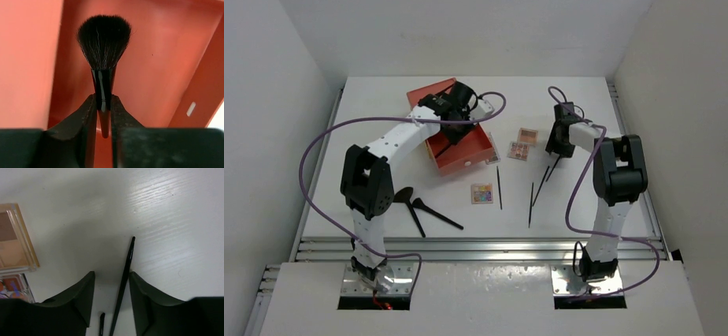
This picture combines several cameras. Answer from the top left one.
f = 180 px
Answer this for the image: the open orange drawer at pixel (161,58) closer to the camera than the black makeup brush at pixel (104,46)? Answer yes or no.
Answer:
no
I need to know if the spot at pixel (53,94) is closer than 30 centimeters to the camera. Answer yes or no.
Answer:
yes
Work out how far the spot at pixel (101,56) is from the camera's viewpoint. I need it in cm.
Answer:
9.9 centimeters
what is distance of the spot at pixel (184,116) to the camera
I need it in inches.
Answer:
7.1 inches
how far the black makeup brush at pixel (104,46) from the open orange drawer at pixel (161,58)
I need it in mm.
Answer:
105 millimeters
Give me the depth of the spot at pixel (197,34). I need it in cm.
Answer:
16.9 centimeters
